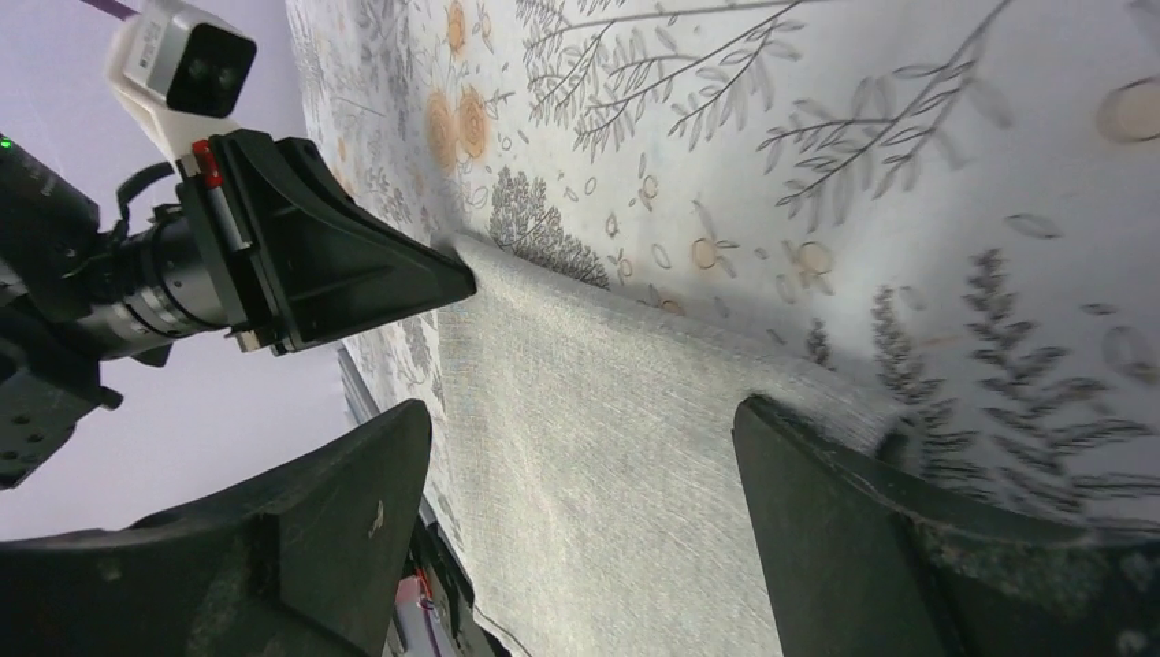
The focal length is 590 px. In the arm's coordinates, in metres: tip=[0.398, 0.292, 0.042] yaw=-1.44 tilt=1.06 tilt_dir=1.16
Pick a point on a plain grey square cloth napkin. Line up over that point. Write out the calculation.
Plain grey square cloth napkin: pixel (598, 386)
Spot straight below the gripper: (682, 374)
Offset right in the picture ≈ -0.045 m
Offset up in the picture ≈ -0.024 m
Picture right, in the arm's axes = (cos(yaw), sin(yaw)) = (cos(-1.44), sin(-1.44)) = (0.130, -0.991)
Picture up, in the arm's axes = (-sin(yaw), cos(yaw)) = (0.991, 0.130)
Move = offset right × picture right + offset up × picture up = -0.045 × (0.130, -0.991) + (-0.024) × (0.991, 0.130) = (-0.030, 0.041) m
Goal = tip + move = (0.398, 0.292) + (-0.030, 0.041) = (0.368, 0.333) m
Length of the move = √((-0.030)² + 0.041²) = 0.051 m
Lined up before the move (within 0.02 m)? 0.051 ≥ 0.02, so no
